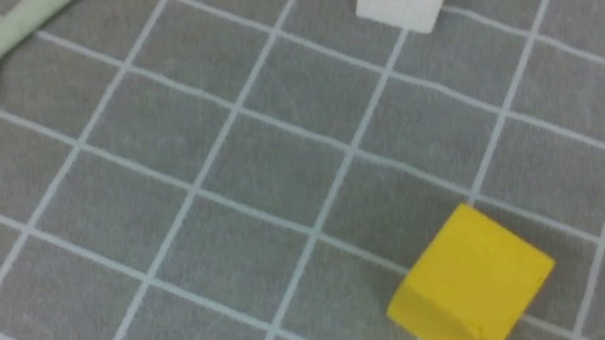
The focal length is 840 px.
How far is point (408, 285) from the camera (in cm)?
25.9
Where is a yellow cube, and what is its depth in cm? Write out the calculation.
Position in the image: (470, 288)
Edge pixels: (423, 255), (517, 320)
Span in the image = √((517 - 423)² + (320 - 255)²) = 114 px
Real span ≈ 3.4 cm
Distance from the camera = focal length × real span / span in the image = 840 × 3.4 / 114 = 25.1 cm
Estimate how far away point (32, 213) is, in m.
0.304
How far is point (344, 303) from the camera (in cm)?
29.2
